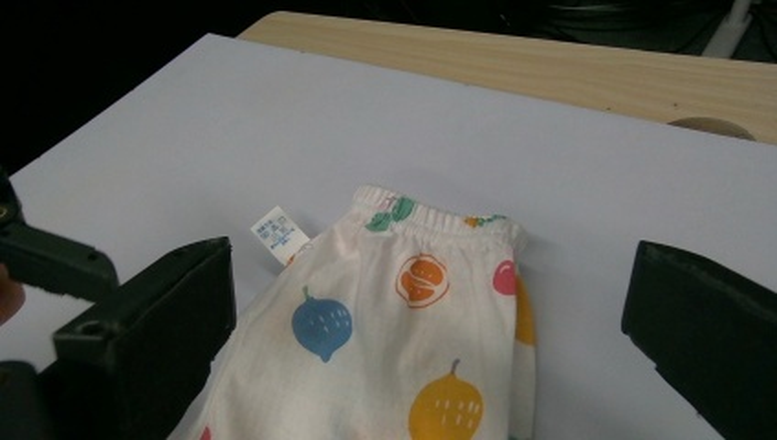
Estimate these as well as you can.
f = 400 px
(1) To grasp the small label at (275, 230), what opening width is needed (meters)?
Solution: around 0.020m
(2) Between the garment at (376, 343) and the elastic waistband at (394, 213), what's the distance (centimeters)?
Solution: around 6.3cm
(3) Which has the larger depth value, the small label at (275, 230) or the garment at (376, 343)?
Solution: the small label
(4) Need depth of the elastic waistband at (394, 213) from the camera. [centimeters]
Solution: around 20.1cm
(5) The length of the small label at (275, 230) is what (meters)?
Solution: around 0.028m
